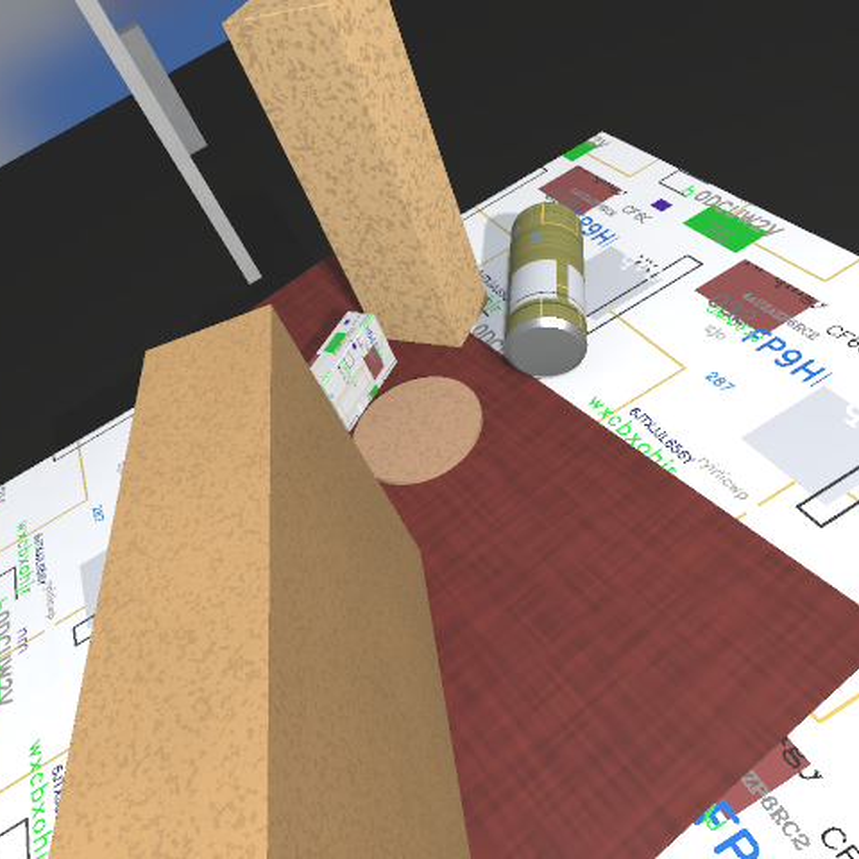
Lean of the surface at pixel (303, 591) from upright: 0 deg
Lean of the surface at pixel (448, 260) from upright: 0 deg
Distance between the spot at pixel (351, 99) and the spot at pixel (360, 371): 0.183 m
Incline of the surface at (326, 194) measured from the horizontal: 90 deg
